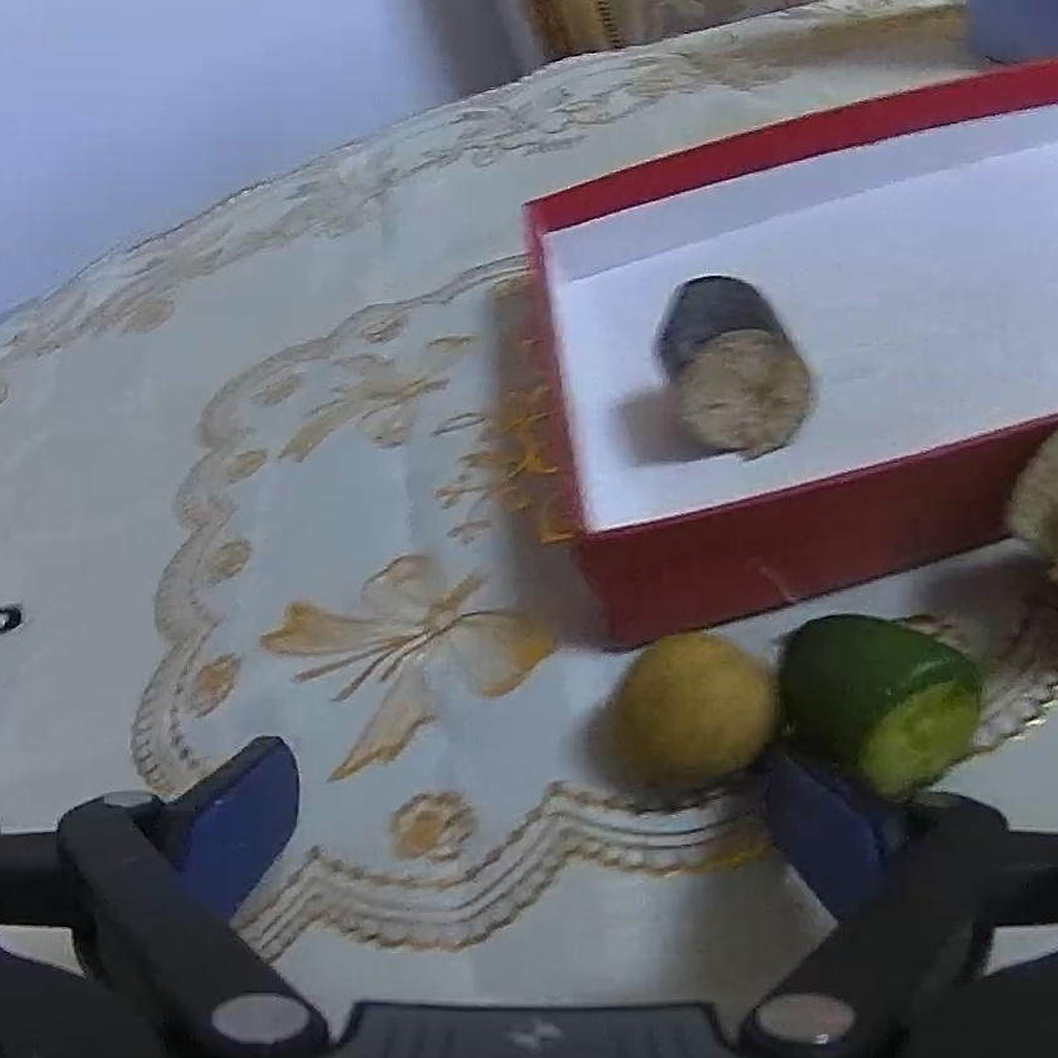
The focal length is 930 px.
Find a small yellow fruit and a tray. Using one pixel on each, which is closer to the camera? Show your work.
Small yellow fruit: at (696, 708), depth ≈ 15.4 cm
Tray: at (987, 257), depth ≈ 26.4 cm
Comparison: 15.4 < 26.4
Closer: small yellow fruit
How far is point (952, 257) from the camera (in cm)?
26.9
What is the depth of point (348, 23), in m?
0.821
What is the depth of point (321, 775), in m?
0.201
